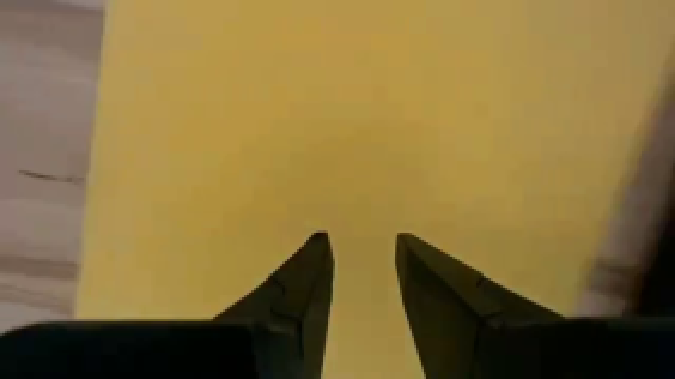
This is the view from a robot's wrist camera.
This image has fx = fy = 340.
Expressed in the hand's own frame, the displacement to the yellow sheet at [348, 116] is 0.01 m left, 0.03 m up and 0.06 m forward.
